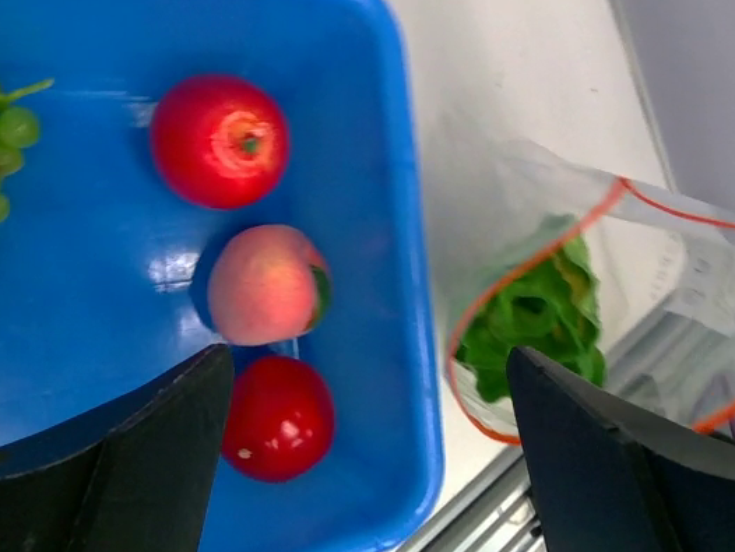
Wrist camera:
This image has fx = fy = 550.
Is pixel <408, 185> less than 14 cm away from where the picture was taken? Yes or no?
No.
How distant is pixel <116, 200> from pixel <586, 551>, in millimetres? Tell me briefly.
The distance separating pixel <586, 551> and pixel <116, 200> is roughly 326 mm.
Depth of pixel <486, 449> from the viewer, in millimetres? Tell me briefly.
Looking through the camera, pixel <486, 449> is about 487 mm away.
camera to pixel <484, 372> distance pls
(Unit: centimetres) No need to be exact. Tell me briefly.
The estimated depth of pixel <484, 372> from the camera is 35 cm.
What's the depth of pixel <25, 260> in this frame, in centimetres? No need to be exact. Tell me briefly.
Pixel <25, 260> is at a depth of 32 cm.
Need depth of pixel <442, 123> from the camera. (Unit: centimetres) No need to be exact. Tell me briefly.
In camera coordinates, pixel <442, 123> has a depth of 45 cm.
